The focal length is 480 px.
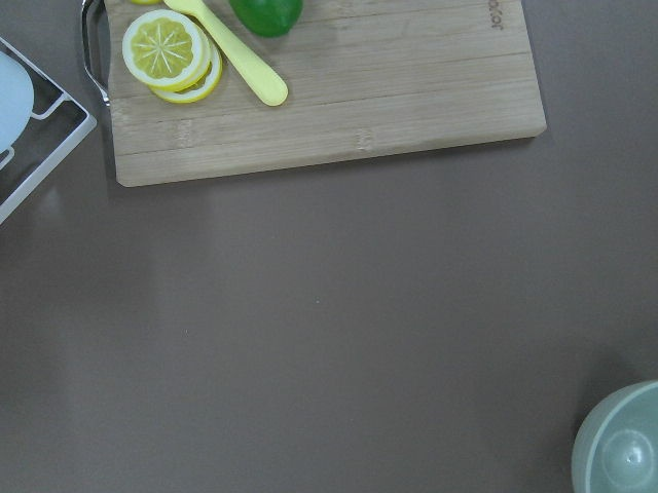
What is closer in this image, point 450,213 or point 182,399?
point 182,399

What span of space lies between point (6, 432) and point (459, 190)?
373 mm

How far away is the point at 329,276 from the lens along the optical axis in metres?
0.358

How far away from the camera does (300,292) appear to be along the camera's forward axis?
355 millimetres

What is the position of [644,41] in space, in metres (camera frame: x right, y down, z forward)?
(0.260, -0.172, 0.392)

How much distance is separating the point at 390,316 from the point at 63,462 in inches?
9.98

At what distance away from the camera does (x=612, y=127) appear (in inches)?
15.03

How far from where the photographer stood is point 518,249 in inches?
14.45

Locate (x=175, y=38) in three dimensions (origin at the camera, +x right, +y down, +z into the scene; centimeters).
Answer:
(-11.0, -15.0, 33.9)

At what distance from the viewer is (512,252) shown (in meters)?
0.366

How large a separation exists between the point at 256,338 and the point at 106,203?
5.91 inches

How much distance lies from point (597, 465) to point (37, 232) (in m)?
0.446

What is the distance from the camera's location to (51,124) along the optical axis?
35.2 centimetres

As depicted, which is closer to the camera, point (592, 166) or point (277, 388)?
point (277, 388)

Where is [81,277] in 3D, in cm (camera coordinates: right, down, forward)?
(-18.1, 2.1, 34.9)

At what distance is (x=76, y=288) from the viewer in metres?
0.348

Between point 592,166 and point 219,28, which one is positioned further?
point 592,166

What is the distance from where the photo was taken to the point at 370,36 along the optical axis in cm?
36.2

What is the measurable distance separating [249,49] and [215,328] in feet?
0.672

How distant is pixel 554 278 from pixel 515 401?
0.097 meters

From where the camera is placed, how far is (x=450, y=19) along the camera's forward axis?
1.206 ft
